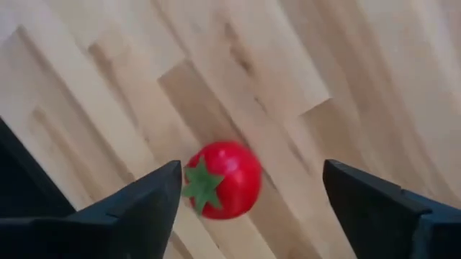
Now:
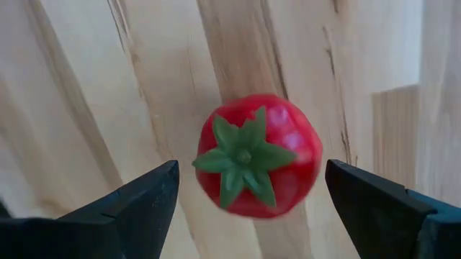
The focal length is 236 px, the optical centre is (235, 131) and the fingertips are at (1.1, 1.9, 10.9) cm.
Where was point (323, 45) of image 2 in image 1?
[251, 97]
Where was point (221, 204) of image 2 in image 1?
[199, 213]
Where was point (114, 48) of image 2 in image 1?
[134, 137]
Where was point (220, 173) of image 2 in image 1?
[194, 196]
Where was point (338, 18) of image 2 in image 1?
[254, 78]
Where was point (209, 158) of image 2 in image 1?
[186, 189]
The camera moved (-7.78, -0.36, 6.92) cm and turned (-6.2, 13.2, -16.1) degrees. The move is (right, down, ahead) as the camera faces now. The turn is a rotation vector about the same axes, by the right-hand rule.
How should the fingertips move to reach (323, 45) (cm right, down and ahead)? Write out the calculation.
Same point in image 1: (251, 97)
Lens distortion: small
Corrected for the turn = (251, 97) rotated by (6.2, -13.2, 16.1) degrees = (209, 69)
Parallax in x = 209 - 323 = -114 px
Pixels from centre = 209 - 235 = -26 px
Depth = (focal length * move right - pixels from centre * move ahead) / parallax = (236 * (-7.78) - (-26) * 6.92) / (-114) = (-1836.08 - (-179.92)) / (-114) = -1656.16 / (-114) = 14.5 cm
Right of the camera = (x - centre x) * depth / focal length = (323 - 235) * 14.5 / 236 = 5.4 cm
Down from the camera = (y - centre y) * depth / focal length = (45 - 131) * 14.5 / 236 = -5.3 cm
From the fingertips = (right, down, depth) - fingertips = (5.4, -5.3, 14.5) - (1.1, 1.9, 10.9) = (4.3, -7.2, 3.6) cm
If I closed now, would that point be between the fingertips? no
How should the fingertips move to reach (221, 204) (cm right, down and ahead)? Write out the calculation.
Same point in image 1: (199, 213)
Lens distortion: small
Corrected for the turn = (199, 213) rotated by (6.2, -13.2, 16.1) degrees = (124, 169)
Parallax in x = 124 - 221 = -97 px
Pixels from centre = 124 - 235 = -111 px
Depth = (focal length * move right - pixels from centre * move ahead) / parallax = (236 * (-7.78) - (-111) * 6.92) / (-97) = (-1836.08 - (-768.12)) / (-97) = -1067.96 / (-97) = 11.0 cm
Right of the camera = (x - centre x) * depth / focal length = (221 - 235) * 11.0 / 236 = -0.7 cm
Down from the camera = (y - centre y) * depth / focal length = (204 - 131) * 11.0 / 236 = 3.4 cm
From the fingertips = (right, down, depth) - fingertips = (-0.7, 3.4, 11.0) - (1.1, 1.9, 10.9) = (-1.8, 1.5, 0.1) cm
If I closed now, would that point be between the fingertips? maybe
